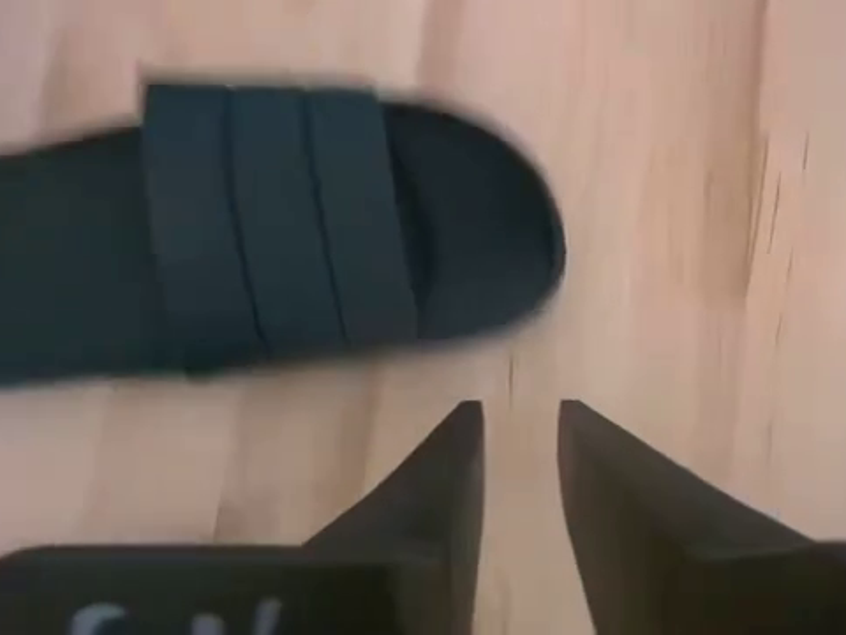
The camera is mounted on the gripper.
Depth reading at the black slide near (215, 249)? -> 17.0 centimetres.
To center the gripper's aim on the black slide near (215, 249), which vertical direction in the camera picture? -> Up.
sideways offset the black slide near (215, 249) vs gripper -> 8.7 centimetres to the left.
